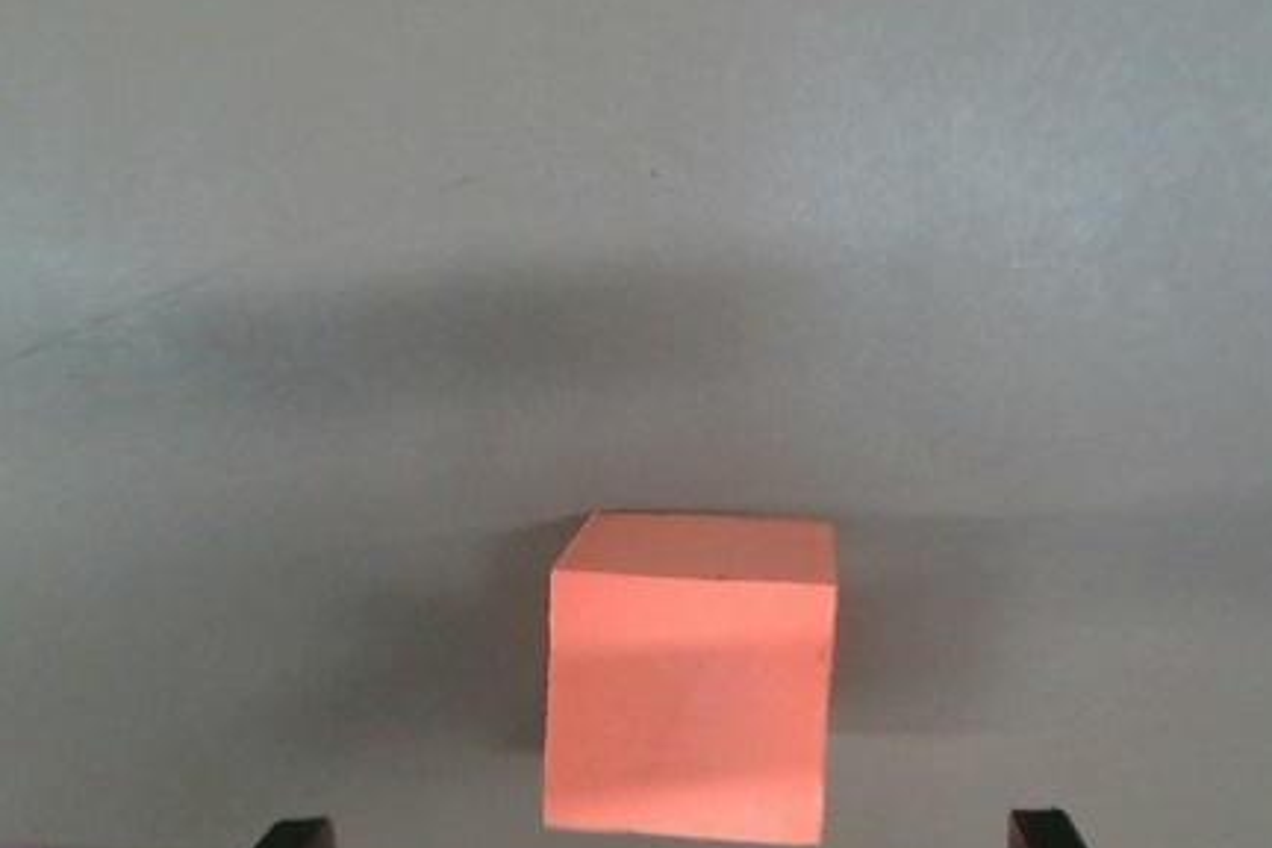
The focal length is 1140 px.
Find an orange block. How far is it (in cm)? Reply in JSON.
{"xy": [690, 622], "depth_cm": 24.7}
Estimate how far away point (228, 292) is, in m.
0.295
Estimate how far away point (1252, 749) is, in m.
0.305
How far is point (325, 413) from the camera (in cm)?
29.9
